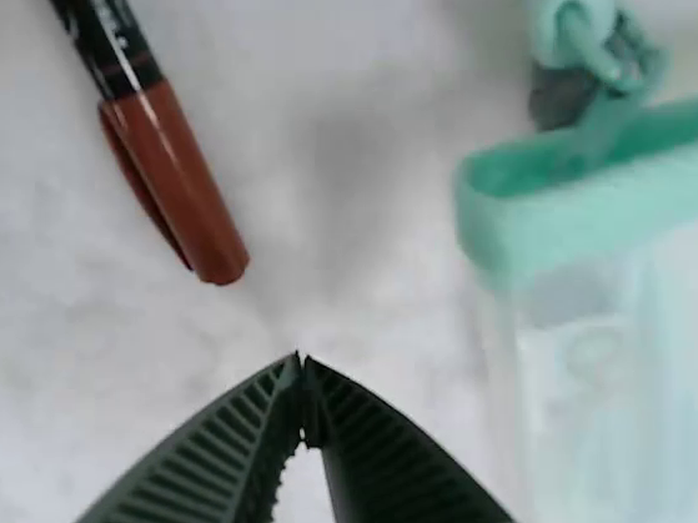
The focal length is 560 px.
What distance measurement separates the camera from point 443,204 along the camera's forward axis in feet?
0.406

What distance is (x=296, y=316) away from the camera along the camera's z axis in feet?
0.450

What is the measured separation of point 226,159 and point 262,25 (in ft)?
0.092

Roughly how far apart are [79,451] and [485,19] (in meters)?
0.151

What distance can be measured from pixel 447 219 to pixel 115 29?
0.248 ft

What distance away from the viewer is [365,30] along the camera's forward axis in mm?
108

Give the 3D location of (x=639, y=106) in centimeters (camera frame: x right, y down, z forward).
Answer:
(5.7, -3.0, 11.3)

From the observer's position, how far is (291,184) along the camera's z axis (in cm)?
12.2

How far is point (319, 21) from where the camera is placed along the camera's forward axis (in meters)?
0.108

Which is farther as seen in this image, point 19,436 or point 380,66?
point 19,436

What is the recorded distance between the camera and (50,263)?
0.133m

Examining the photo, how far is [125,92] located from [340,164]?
4.4cm

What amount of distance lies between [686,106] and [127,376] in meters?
0.142

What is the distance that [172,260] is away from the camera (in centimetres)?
13.3

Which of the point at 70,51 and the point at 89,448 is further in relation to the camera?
the point at 89,448

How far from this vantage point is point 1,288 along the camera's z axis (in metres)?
0.135

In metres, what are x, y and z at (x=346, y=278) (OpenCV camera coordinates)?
(-0.001, 0.004, 0.132)

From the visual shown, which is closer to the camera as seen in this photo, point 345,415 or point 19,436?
point 345,415

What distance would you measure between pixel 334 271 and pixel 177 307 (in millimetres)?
40

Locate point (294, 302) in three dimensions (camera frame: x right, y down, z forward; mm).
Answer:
(-13, 10, 136)

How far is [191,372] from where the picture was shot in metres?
0.145
